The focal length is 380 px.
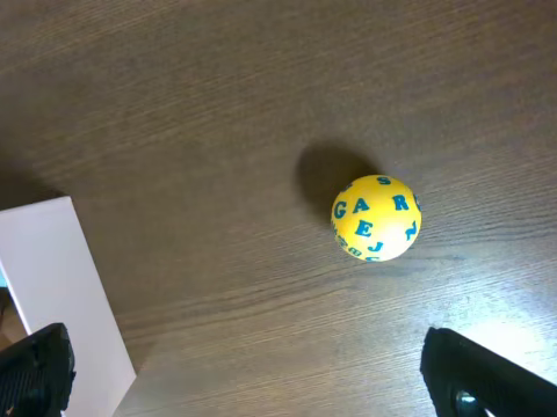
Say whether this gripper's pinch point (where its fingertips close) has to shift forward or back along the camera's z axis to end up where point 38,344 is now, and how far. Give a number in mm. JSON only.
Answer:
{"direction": "back", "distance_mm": 18}

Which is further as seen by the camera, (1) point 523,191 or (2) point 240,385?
(2) point 240,385

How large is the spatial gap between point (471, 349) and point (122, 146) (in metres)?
0.310

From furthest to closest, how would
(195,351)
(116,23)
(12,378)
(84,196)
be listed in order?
(195,351) > (84,196) > (116,23) > (12,378)

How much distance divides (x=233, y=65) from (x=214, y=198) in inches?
4.48

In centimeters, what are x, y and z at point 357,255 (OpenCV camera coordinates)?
(5.9, 3.5, 28.6)

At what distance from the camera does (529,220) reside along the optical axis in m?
0.332

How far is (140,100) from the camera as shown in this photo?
315mm

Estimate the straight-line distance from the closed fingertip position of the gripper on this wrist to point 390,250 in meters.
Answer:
0.199

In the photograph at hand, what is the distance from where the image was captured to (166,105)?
1.037 feet

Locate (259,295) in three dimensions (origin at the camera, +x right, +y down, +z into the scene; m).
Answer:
(-0.018, 0.080, 0.342)

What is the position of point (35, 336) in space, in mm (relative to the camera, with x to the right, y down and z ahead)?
(-52, 28, 77)

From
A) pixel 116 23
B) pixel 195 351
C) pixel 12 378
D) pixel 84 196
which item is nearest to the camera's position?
pixel 12 378

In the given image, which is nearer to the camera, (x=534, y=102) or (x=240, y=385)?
(x=534, y=102)

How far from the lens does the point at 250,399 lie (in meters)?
0.358

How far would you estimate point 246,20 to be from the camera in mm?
306

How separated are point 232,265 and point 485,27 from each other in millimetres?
286

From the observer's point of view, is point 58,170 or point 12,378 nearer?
point 12,378

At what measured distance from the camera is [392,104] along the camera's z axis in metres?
0.317

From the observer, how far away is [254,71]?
312mm

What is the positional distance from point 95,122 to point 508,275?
384 millimetres

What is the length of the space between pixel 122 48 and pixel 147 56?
23 mm

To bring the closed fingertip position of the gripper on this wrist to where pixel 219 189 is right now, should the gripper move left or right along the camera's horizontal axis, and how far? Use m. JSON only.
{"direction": "left", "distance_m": 0.045}

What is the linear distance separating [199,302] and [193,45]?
226 millimetres

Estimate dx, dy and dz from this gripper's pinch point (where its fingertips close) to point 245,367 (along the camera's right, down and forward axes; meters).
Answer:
(-0.025, 0.116, 0.259)

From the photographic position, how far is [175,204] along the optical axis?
329 mm

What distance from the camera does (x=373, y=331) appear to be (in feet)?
1.141
